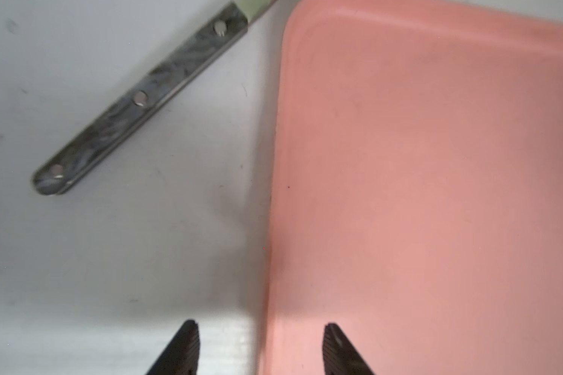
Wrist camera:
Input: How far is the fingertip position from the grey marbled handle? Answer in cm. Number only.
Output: 10.3
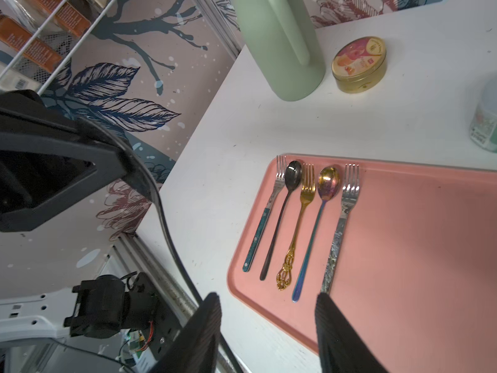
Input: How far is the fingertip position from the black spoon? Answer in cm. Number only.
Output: 32.4
